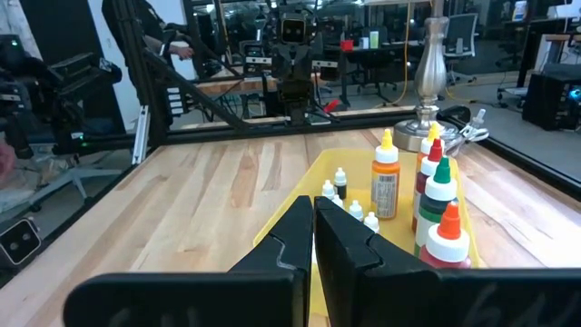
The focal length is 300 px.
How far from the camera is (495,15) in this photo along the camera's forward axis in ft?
14.007

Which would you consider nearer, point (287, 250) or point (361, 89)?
point (287, 250)

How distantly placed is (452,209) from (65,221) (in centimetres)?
53.2

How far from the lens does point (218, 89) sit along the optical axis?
5.658 feet

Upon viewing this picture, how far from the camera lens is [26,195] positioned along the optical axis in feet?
8.096

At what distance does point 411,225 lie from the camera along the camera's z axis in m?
0.375

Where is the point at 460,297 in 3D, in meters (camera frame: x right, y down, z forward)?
(0.021, 0.016, 0.035)

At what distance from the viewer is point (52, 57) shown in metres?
2.732

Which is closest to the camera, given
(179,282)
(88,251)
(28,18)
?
(179,282)

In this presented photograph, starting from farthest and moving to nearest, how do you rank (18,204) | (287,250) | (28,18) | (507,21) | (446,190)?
1. (507,21)
2. (28,18)
3. (18,204)
4. (446,190)
5. (287,250)

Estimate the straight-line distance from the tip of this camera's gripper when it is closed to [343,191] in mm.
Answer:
342

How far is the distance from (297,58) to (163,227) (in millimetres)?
361

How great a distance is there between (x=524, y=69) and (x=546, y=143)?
6.080 feet

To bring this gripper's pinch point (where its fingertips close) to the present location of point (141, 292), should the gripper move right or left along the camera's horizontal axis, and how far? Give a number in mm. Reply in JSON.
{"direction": "left", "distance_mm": 28}

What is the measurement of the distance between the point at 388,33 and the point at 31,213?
4.529m

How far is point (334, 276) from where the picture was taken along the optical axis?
3.23 inches

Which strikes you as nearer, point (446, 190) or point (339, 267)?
point (339, 267)

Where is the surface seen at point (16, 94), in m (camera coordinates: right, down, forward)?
(-0.614, -0.149, 0.658)

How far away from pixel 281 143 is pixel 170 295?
0.674 metres

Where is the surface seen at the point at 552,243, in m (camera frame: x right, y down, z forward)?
(0.296, 0.093, 0.326)

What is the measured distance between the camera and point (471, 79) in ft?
15.259

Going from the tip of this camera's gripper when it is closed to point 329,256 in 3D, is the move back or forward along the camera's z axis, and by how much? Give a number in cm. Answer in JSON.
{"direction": "back", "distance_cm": 2.3}

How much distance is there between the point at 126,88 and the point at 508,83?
16.721 ft

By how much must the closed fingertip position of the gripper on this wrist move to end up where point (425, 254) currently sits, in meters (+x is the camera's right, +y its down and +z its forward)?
(0.094, 0.053, 0.114)

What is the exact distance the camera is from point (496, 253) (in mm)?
320

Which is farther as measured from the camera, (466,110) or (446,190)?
(466,110)

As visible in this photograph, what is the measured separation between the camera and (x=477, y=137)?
0.572 meters
